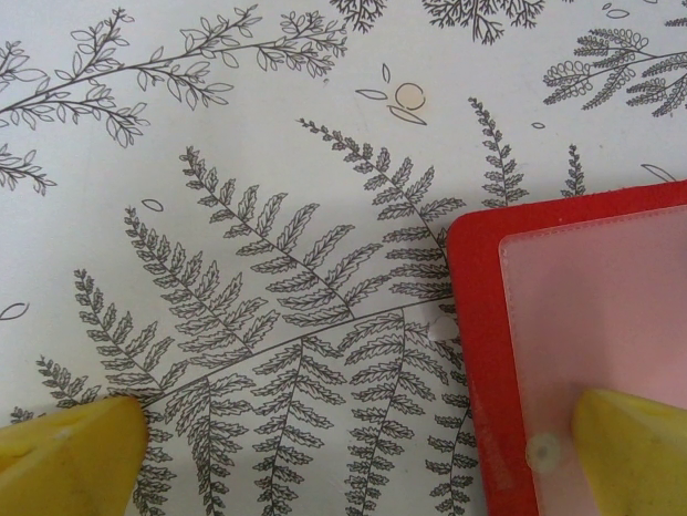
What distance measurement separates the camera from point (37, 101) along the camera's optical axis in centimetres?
10.4

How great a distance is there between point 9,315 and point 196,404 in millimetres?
47

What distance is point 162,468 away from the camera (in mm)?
96

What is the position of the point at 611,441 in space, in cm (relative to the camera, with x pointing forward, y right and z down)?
(8.0, 5.0, 3.4)

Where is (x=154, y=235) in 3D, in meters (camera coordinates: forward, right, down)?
(0.102, -0.044, -0.005)

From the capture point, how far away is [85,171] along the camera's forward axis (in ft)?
0.336

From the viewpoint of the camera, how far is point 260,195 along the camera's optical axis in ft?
0.340

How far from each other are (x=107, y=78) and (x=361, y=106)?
62 millimetres

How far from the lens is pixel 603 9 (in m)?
0.113

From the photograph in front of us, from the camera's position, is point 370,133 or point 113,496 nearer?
point 113,496

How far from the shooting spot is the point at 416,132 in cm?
10.7

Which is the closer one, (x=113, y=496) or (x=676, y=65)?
(x=113, y=496)

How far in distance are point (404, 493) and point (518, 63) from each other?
10.9 centimetres

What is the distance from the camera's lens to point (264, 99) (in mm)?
106

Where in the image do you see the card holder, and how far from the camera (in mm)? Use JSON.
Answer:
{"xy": [478, 324], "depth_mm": 96}

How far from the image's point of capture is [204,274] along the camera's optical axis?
101mm

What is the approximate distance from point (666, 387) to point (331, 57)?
114 millimetres
